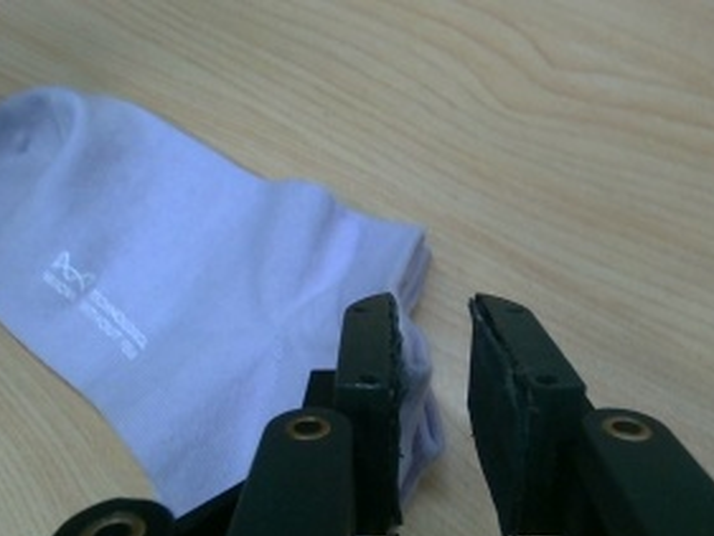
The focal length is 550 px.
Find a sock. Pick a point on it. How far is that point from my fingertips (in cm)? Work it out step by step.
Where the fingertips would meet: pixel (429, 336), depth ≈ 11.2 cm
Sock: pixel (171, 273), depth ≈ 16.1 cm
Forward = object depth − fingertip depth = 16.1 − 11.2 = 4.9 cm
Right of the fingertips ≈ -7.1 cm
Down from the fingertips ≈ -1.6 cm
Total distance = √(forward² + right² + down²) = √(4.9² + (-7.1)² + (-1.6)²) = 8.8 cm
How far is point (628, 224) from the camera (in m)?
0.160
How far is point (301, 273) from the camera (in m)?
0.139
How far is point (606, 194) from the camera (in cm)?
16.6
